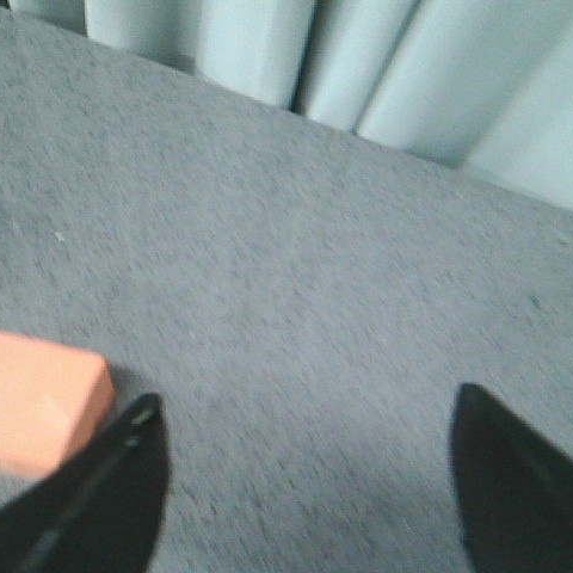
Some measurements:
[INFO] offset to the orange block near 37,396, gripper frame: left: 13.8 centimetres / down: 9.0 centimetres / forward: 15.5 centimetres
